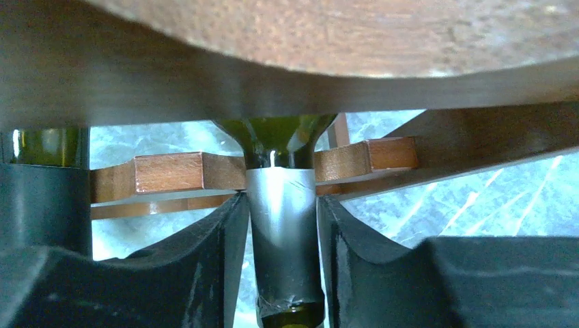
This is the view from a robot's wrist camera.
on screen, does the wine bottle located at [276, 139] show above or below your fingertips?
Above.
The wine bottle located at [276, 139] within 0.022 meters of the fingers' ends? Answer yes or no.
No.
